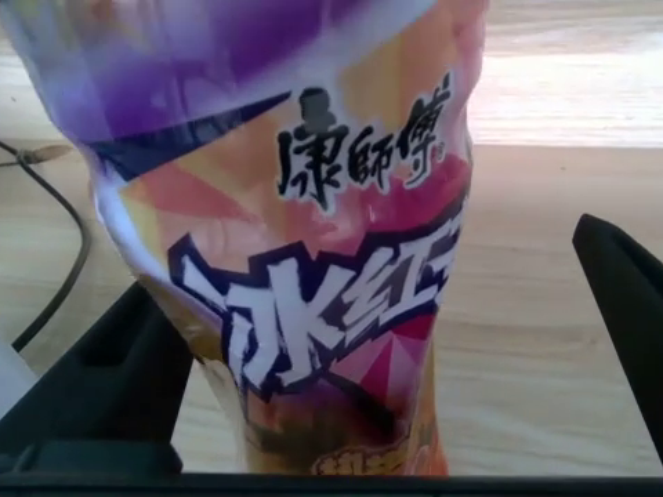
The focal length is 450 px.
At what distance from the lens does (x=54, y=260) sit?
29.7cm

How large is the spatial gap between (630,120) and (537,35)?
8.9 cm

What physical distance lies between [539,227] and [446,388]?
0.112m

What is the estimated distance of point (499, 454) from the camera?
0.156 meters

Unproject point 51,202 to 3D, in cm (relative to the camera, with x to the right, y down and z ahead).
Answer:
(-21.2, -3.5, 36.1)

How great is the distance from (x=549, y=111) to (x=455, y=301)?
183 mm

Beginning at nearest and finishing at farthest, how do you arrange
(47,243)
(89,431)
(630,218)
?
(89,431), (630,218), (47,243)

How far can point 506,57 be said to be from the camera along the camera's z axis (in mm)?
291

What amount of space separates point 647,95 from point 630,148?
0.035 metres

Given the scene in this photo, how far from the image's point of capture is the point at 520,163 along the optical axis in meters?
0.294

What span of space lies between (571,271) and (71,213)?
33.4 centimetres

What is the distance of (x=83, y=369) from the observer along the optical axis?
78mm

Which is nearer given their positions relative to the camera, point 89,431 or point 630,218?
point 89,431

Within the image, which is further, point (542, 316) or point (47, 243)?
point (47, 243)

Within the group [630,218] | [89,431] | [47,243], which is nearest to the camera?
[89,431]

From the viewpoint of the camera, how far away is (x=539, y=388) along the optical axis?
6.66 inches

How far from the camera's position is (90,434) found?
67 millimetres

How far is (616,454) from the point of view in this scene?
14.7 cm

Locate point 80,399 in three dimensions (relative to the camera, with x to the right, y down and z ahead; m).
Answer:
(-0.038, 0.023, 0.072)

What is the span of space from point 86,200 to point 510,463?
336 mm

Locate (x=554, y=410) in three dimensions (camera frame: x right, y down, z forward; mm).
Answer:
(84, 61, 162)

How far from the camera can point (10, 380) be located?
6.42 inches

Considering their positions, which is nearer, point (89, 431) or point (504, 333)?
point (89, 431)
